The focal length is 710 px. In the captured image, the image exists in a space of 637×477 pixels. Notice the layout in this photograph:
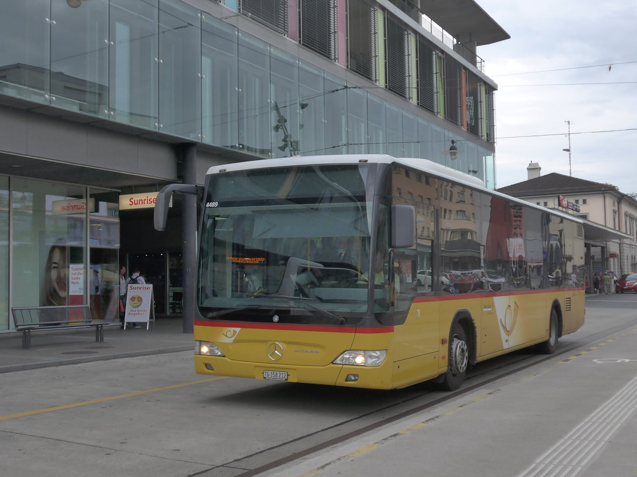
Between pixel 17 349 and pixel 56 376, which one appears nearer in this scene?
pixel 56 376

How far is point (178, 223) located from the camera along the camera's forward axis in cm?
2804

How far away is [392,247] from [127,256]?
79.1 feet

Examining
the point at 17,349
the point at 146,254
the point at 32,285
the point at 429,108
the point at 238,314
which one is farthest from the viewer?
the point at 429,108

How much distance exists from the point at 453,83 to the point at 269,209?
31362 mm

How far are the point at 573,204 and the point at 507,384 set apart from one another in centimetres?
6168

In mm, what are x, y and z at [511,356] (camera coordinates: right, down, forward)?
(4013, 2455, 14771)

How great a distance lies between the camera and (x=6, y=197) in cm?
1861

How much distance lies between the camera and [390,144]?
3084 cm

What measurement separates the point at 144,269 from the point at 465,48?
22.9m

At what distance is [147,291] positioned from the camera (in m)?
21.5

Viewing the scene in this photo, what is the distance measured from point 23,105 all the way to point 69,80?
1.47 metres

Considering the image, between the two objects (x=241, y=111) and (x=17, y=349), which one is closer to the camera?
(x=17, y=349)

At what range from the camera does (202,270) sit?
339 inches

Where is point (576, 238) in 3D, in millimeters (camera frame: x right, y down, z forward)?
(6197, 0, 17049)

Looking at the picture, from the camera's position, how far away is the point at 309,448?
256 inches

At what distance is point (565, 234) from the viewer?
16.0 metres

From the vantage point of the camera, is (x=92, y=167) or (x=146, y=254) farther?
(x=146, y=254)

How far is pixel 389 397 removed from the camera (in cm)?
941

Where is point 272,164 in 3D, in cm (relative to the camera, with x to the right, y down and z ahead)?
(-56, -90, 852)

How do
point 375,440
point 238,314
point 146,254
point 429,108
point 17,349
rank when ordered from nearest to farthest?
point 375,440, point 238,314, point 17,349, point 146,254, point 429,108

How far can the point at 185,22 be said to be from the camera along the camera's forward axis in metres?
19.9

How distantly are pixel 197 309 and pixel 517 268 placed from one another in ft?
20.5
